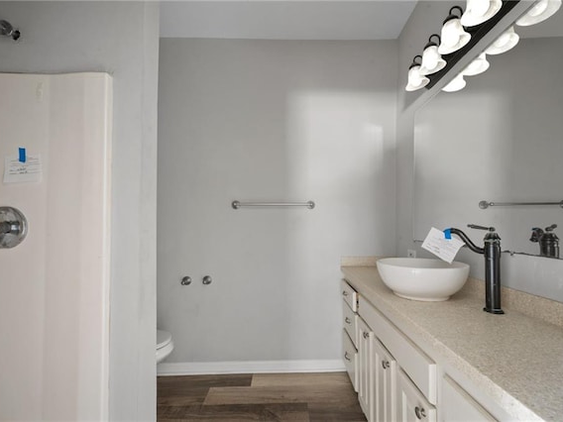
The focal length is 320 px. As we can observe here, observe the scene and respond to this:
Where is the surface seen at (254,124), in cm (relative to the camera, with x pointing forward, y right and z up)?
(234, -20, 63)

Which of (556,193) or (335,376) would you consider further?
(335,376)

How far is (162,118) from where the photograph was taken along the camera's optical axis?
2324mm

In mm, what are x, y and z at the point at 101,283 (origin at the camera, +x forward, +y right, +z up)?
(1140, -628, -255)

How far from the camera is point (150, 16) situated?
3.97 feet

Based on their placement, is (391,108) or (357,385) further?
(391,108)

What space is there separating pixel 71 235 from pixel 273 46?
6.20ft

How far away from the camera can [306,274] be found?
7.66 ft

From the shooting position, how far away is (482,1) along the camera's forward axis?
3.82 ft

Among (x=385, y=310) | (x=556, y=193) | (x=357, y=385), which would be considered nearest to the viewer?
(x=556, y=193)

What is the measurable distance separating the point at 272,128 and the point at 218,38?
2.49 feet

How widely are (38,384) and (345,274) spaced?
5.33 feet

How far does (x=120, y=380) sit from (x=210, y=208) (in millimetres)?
1319

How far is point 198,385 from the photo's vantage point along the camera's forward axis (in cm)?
213

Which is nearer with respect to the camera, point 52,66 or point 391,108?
point 52,66

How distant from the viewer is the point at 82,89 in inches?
45.1

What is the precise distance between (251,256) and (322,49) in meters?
1.60

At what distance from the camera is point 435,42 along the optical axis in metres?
1.75

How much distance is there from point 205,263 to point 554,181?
1.99 metres

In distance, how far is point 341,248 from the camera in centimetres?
234

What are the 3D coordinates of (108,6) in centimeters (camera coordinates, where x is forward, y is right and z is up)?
(118, -63, 74)

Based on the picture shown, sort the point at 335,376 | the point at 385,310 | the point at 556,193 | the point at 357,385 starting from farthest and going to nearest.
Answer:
the point at 335,376 → the point at 357,385 → the point at 385,310 → the point at 556,193

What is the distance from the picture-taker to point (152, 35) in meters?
1.22
